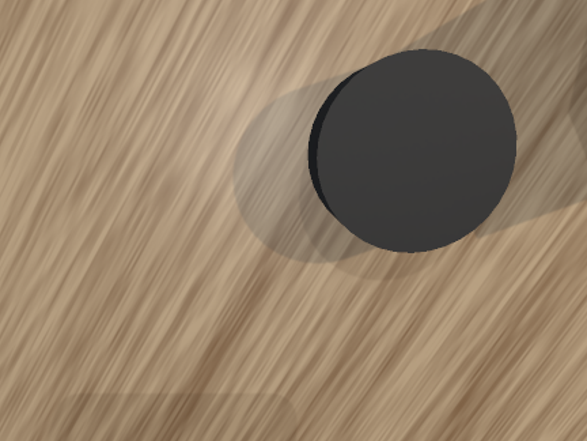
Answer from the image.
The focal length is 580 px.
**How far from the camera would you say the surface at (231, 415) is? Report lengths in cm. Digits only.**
11.1

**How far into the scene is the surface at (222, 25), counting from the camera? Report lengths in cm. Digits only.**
10.1

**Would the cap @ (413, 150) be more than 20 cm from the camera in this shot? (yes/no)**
No

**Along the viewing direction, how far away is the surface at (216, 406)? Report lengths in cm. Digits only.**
11.1

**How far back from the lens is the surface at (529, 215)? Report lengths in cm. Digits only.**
11.1

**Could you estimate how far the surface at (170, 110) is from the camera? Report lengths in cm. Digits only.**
10.2

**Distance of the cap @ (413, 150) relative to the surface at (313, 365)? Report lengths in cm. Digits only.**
4.5

